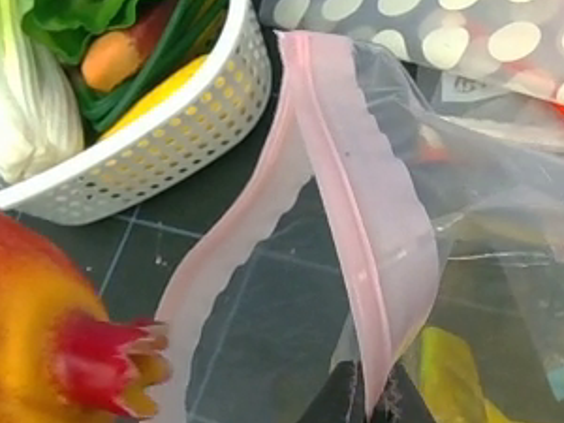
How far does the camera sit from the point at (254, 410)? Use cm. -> 42.4 centimetres
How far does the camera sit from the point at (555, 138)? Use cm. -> 39.3 centimetres
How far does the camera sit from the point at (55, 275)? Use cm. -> 13.1 centimetres
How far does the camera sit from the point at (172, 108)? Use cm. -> 42.0 centimetres
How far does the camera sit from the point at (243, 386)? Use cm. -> 43.4 centimetres
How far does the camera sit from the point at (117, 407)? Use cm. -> 11.9 centimetres
